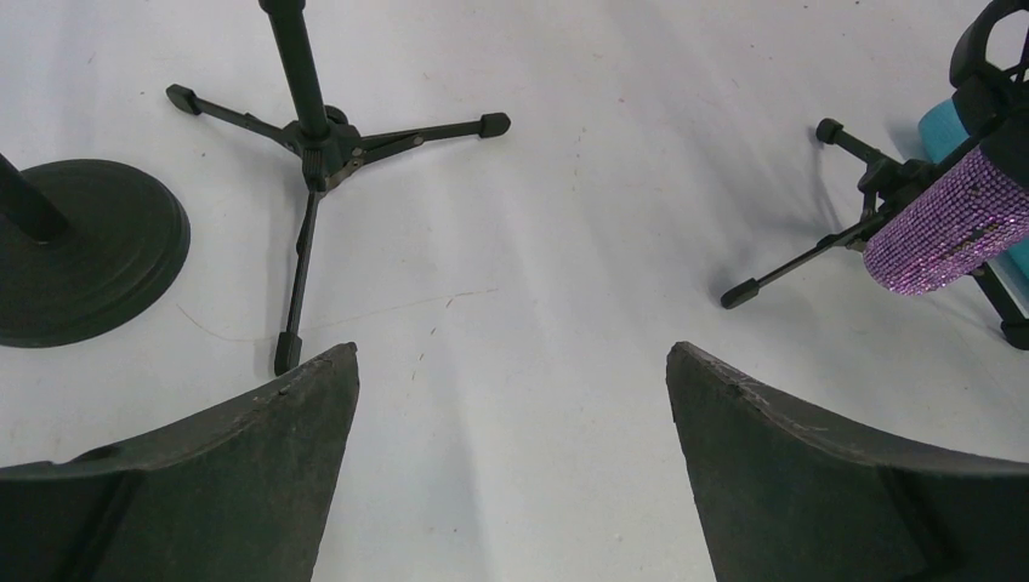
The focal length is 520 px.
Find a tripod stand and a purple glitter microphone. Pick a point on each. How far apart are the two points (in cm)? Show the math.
Tripod stand: at (319, 136), depth: about 27.7 cm
Purple glitter microphone: at (962, 223), depth: about 22.0 cm
Gap across the image: about 30.0 cm
Depth gap = 27.7 - 22.0 = 5.7 cm
Straight-line distance = sqrt(gap across the image^2 + depth gap^2) = sqrt(30.0^2 + 5.7^2) = 30.5 cm
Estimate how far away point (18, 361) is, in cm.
24.3
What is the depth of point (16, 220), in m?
0.242
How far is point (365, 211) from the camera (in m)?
0.311
